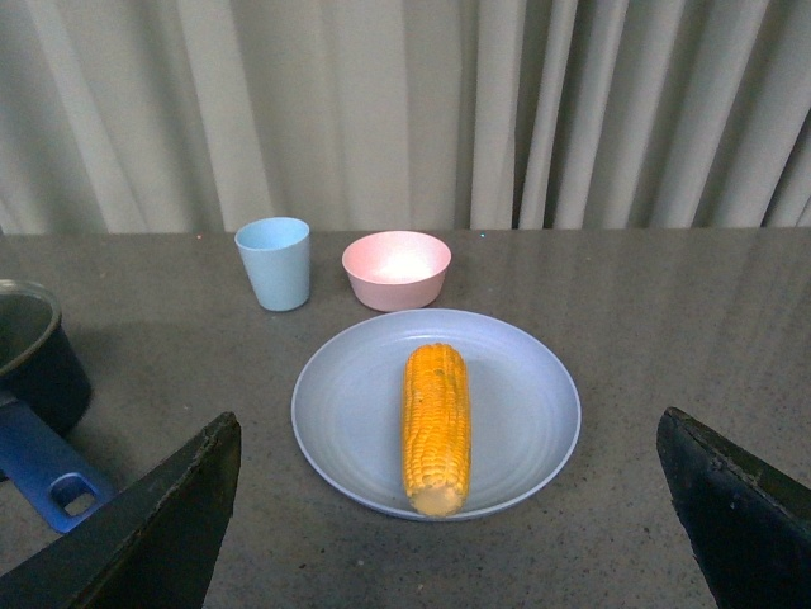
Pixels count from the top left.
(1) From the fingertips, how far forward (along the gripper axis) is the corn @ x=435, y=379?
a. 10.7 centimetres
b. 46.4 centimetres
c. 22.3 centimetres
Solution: c
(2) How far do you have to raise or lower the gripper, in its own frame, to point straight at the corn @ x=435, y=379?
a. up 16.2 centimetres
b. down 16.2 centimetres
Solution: b
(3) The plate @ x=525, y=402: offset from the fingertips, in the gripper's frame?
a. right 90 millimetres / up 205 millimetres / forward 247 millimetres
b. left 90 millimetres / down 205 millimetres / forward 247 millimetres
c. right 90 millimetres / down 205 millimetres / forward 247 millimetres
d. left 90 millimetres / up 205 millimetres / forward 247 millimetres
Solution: c
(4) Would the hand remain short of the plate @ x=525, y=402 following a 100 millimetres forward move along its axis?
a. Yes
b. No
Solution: a
